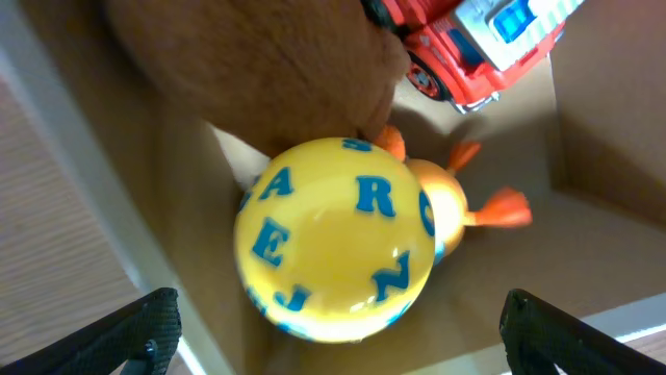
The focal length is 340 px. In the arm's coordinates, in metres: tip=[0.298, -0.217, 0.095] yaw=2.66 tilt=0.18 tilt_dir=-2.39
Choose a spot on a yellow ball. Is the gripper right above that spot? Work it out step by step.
Yellow ball: pixel (336, 229)
Going straight down, the gripper lands at: (331, 308)
Error right in the picture: about 0.001 m
Error up in the picture: about 0.024 m
Picture right, in the arm's axes = (cos(yaw), sin(yaw)) = (cos(2.66), sin(2.66)) = (-0.886, 0.463)
Picture up, in the arm's axes = (-sin(yaw), cos(yaw)) = (-0.463, -0.886)
Move = error right * picture right + error up * picture up = 0.001 * (-0.886, 0.463) + 0.024 * (-0.463, -0.886) = (-0.012, -0.021) m
New position = tip + move = (0.298, -0.217) + (-0.012, -0.021) = (0.286, -0.238) m
Distance to move = sqrt((-0.012)^2 + (-0.021)^2) = 0.024 m
Lined up (within 0.02 m)? 0.024 >= 0.02, so no
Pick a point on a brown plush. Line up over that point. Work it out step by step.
Brown plush: pixel (285, 69)
Going straight down, the gripper lands at: (331, 308)
Error right in the picture: about -0.012 m
Error up in the picture: about 0.065 m
Picture right, in the arm's axes = (cos(yaw), sin(yaw)) = (cos(2.66), sin(2.66)) = (-0.886, 0.463)
Picture up, in the arm's axes = (-sin(yaw), cos(yaw)) = (-0.463, -0.886)
Move = error right * picture right + error up * picture up = -0.012 * (-0.886, 0.463) + 0.065 * (-0.463, -0.886) = (-0.019, -0.063) m
New position = tip + move = (0.298, -0.217) + (-0.019, -0.063) = (0.279, -0.280) m
Distance to move = sqrt((-0.019)^2 + (-0.063)^2) = 0.066 m
Lined up before moving (within 0.02 m)? 0.066 >= 0.02, so no
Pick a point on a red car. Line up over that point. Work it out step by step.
Red car: pixel (477, 41)
Going straight down, the gripper lands at: (331, 308)
Error right in the picture: about 0.053 m
Error up in the picture: about 0.076 m
Picture right, in the arm's axes = (cos(yaw), sin(yaw)) = (cos(2.66), sin(2.66)) = (-0.886, 0.463)
Picture up, in the arm's axes = (-sin(yaw), cos(yaw)) = (-0.463, -0.886)
Move = error right * picture right + error up * picture up = 0.053 * (-0.886, 0.463) + 0.076 * (-0.463, -0.886) = (-0.082, -0.043) m
New position = tip + move = (0.298, -0.217) + (-0.082, -0.043) = (0.216, -0.260) m
Distance to move = sqrt((-0.082)^2 + (-0.043)^2) = 0.093 m
Lined up before moving (within 0.02 m)? 0.093 >= 0.02, so no
